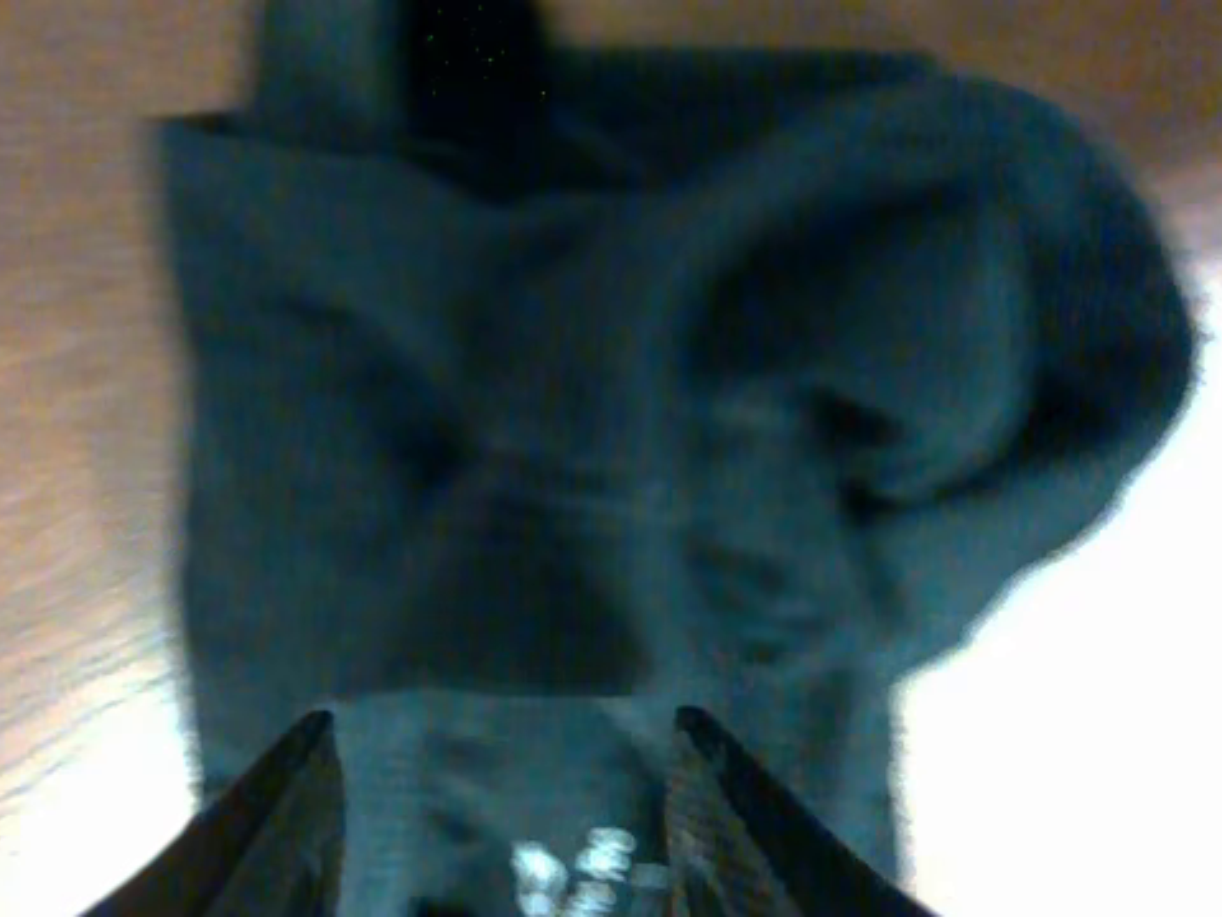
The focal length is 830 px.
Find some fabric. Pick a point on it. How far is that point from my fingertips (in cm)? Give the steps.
Where the fingertips would meet: at (503, 752), depth ~ 9.5 cm
Fabric: at (693, 340), depth ~ 15.6 cm
Forward = object depth - fingertip depth = 15.6 - 9.5 = 6.1 cm
Right of the fingertips ~ 3.5 cm
Down from the fingertips ~ -5.6 cm
Distance = sqrt(forward**2 + right**2 + down**2) = sqrt(6.1**2 + 3.5**2 + (-5.6)**2) = 9.0 cm
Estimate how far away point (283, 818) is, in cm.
7.1
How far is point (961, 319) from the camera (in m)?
0.151
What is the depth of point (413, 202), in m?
0.160
